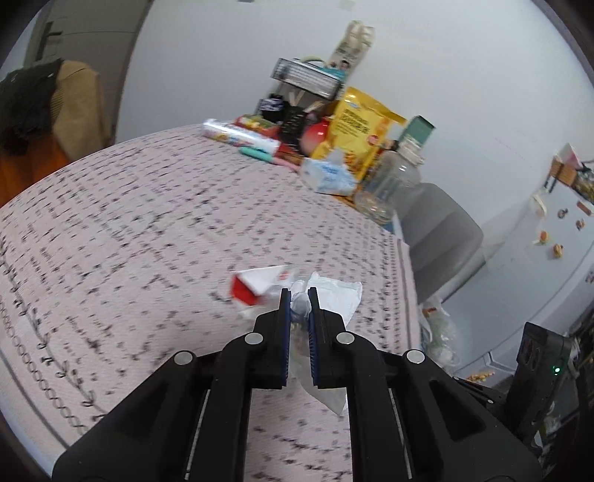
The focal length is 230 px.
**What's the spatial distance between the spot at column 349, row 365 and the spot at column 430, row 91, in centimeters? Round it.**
105

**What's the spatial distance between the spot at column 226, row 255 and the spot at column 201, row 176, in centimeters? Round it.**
18

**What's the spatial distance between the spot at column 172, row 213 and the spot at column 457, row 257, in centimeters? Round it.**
78

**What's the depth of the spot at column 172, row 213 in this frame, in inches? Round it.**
11

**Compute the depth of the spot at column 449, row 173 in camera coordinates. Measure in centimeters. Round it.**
83

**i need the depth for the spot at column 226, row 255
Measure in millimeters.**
278

